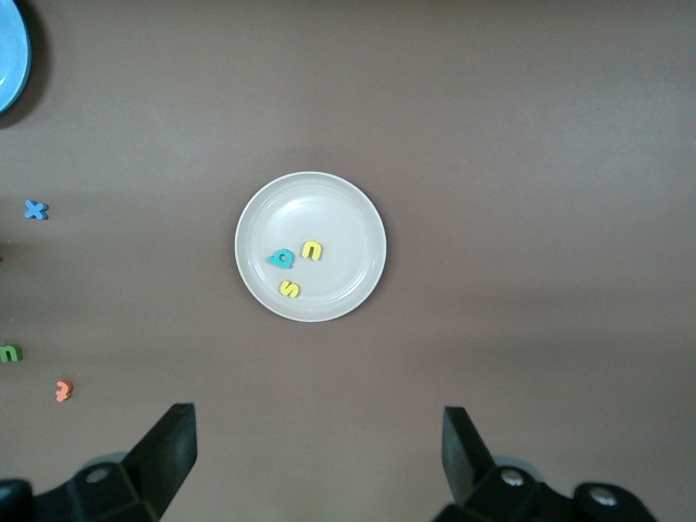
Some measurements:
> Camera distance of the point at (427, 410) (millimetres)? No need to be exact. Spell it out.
six hundred nine millimetres
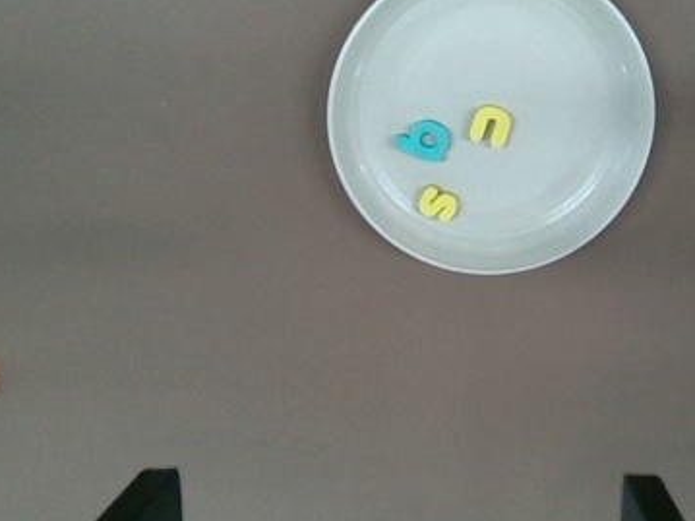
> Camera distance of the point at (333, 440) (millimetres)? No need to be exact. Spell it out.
five hundred eighty-four millimetres
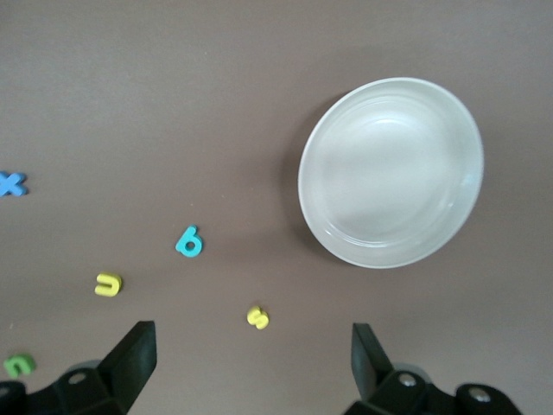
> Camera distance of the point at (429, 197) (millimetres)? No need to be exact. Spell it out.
three hundred seventy-three millimetres
